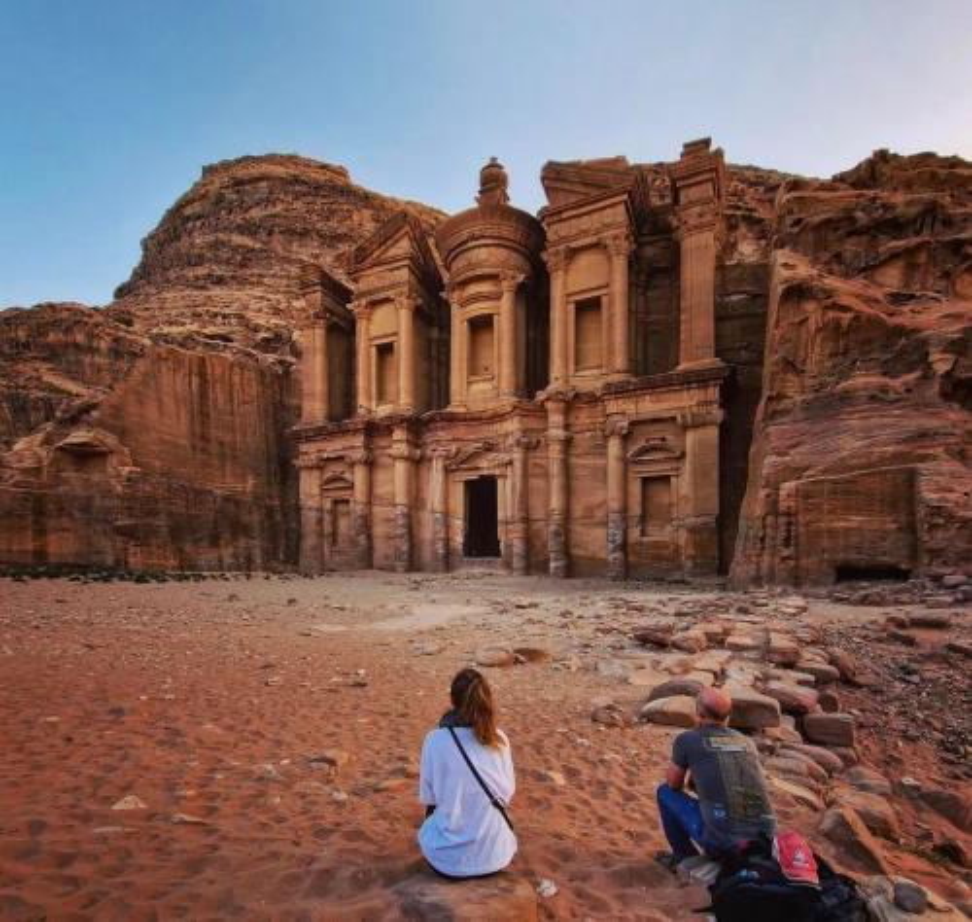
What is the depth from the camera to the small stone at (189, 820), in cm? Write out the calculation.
Edges: (172, 817), (207, 822)
Actual size across the line of sight ~ 19.1 cm
Size in the image = sqrt((207 - 172)**2 + (822 - 817)**2) = 35 px
Focal length ~ 550 px
Depth = focal length * actual size / size in the image = 550 * 19.1 / 35 = 300.1 cm
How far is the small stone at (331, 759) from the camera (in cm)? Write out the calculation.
Edges: (307, 757), (349, 760)
Actual size across the line of sight ~ 29.4 cm
Size in the image = sqrt((349 - 307)**2 + (760 - 757)**2) = 42 px
Depth = focal length * actual size / size in the image = 550 * 29.4 / 42 = 385.0 cm
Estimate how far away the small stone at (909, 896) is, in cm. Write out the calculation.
Edges: (892, 896), (928, 896)
Actual size across the line of sight ~ 16.6 cm
Size in the image = 928 - 892 = 36 px
Depth = focal length * actual size / size in the image = 550 * 16.6 / 36 = 253.6 cm
